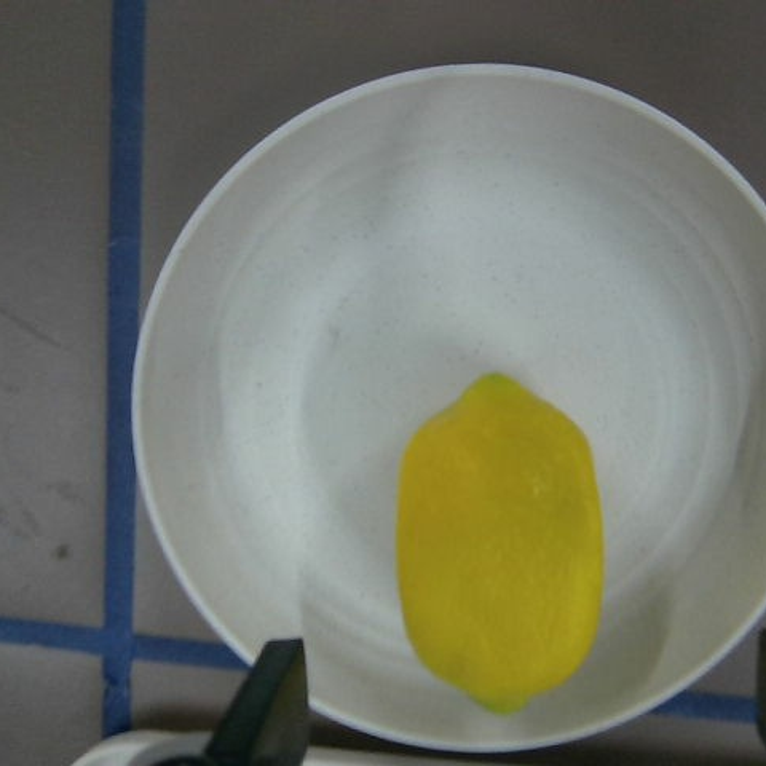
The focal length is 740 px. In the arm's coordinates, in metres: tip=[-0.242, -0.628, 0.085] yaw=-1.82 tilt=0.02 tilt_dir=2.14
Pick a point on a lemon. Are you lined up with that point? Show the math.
Lemon: pixel (498, 543)
Going straight down, the gripper lands at: (522, 608)
Error right in the image ≈ -0.005 m
Error up in the image ≈ 0.016 m
Image right, in the arm's axes = (cos(yaw), sin(yaw)) = (cos(-1.82), sin(-1.82)) = (-0.247, -0.969)
Image up, in the arm's axes = (-sin(yaw), cos(yaw)) = (0.969, -0.247)
Move = error right * image right + error up * image up = -0.005 * (-0.247, -0.969) + 0.016 * (0.969, -0.247) = (0.017, 0.001) m
New position = tip + move = (-0.242, -0.628) + (0.017, 0.001) = (-0.225, -0.627) m
Distance to move = sqrt(0.017^2 + 0.001^2) = 0.017 m
Lined up (within 0.02 m)? 0.017 < 0.02, so yes
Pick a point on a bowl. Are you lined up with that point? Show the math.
Bowl: pixel (449, 224)
Going straight down, the gripper lands at: (522, 608)
Error right in the image ≈ -0.017 m
Error up in the image ≈ 0.097 m
Image right, in the arm's axes = (cos(yaw), sin(yaw)) = (cos(-1.82), sin(-1.82)) = (-0.247, -0.969)
Image up, in the arm's axes = (-sin(yaw), cos(yaw)) = (0.969, -0.247)
Move = error right * image right + error up * image up = -0.017 * (-0.247, -0.969) + 0.097 * (0.969, -0.247) = (0.098, -0.007) m
New position = tip + move = (-0.242, -0.628) + (0.098, -0.007) = (-0.144, -0.635) m
Distance to move = sqrt(0.098^2 + (-0.007)^2) = 0.098 m
Lined up (within 0.02 m)? 0.098 >= 0.02, so no
